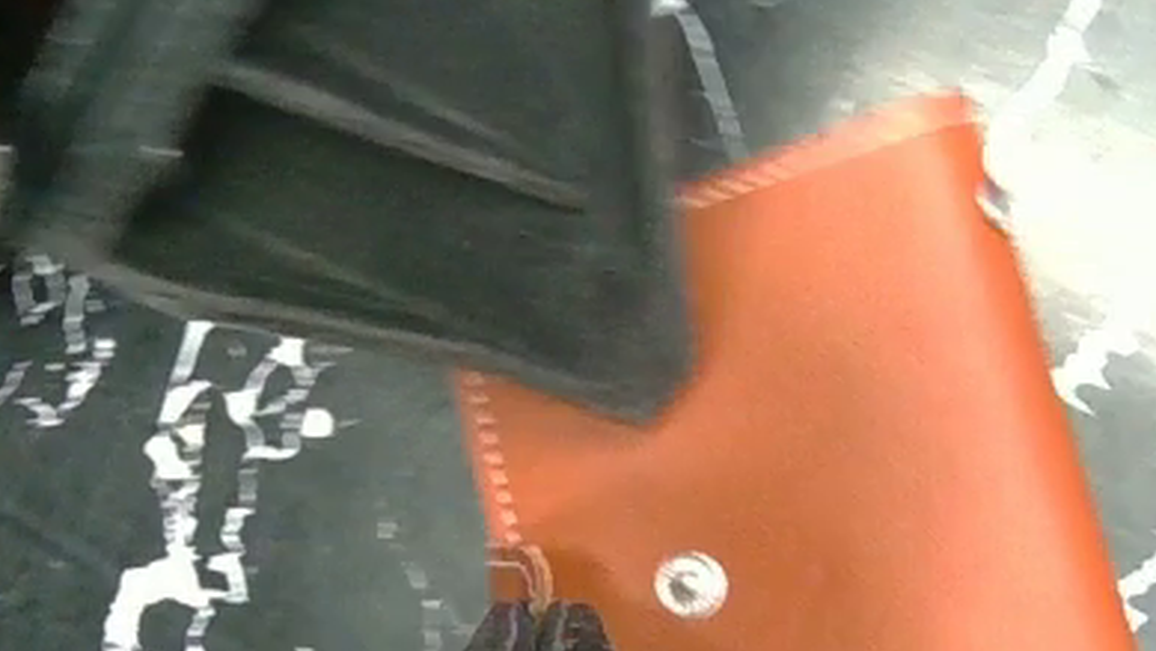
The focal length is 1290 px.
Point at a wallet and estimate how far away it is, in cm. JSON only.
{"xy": [827, 539], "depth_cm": 17.2}
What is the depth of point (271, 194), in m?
0.127
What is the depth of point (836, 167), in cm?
17.1
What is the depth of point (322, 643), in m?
0.211
